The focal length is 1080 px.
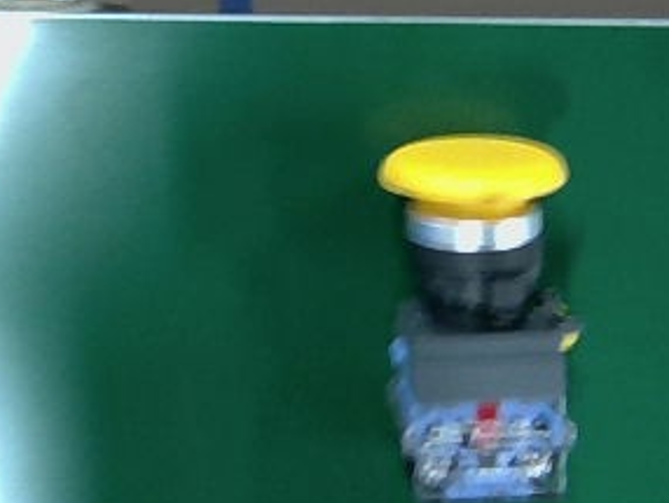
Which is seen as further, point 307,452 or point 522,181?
point 307,452

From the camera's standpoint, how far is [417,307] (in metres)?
0.261

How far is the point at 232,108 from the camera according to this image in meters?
0.253

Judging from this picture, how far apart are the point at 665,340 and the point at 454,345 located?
0.061m

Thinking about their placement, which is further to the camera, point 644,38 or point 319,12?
point 319,12

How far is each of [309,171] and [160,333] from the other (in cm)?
5.4

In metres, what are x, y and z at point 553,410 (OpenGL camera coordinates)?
(0.048, -0.035, -0.249)

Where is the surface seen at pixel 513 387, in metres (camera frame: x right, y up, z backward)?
(0.039, -0.030, -0.248)

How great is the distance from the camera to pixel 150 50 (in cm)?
24.8

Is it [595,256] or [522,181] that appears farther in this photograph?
[595,256]

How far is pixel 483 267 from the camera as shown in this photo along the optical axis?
0.815 feet

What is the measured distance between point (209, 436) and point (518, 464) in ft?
0.243

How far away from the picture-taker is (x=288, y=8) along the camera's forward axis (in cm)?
31.5

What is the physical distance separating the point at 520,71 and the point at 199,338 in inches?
3.92

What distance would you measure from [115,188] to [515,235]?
93mm

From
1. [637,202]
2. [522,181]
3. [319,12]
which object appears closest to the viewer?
[522,181]

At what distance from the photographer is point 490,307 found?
0.250 meters

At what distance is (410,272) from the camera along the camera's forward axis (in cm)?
26.6

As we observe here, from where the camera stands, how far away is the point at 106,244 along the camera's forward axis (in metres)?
0.258

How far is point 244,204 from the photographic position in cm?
25.9

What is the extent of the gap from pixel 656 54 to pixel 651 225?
4.1 cm

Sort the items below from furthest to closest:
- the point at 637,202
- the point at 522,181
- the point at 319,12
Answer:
the point at 319,12
the point at 637,202
the point at 522,181

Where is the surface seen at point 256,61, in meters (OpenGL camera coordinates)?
(-0.018, 0.044, -0.251)
